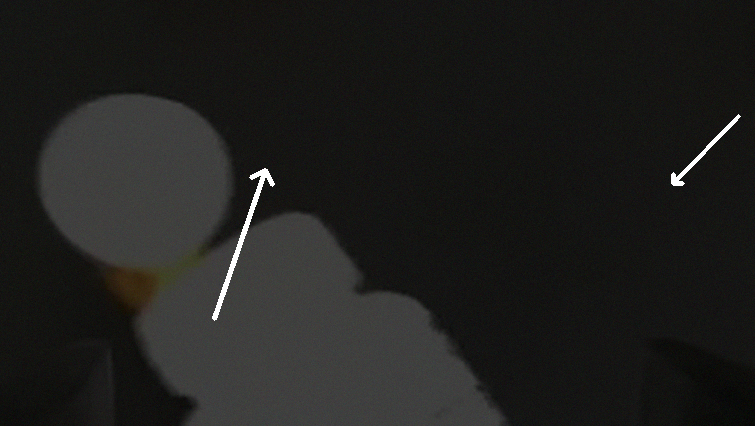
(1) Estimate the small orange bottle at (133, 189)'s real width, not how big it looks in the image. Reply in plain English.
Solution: I'd put it at 3.0cm.
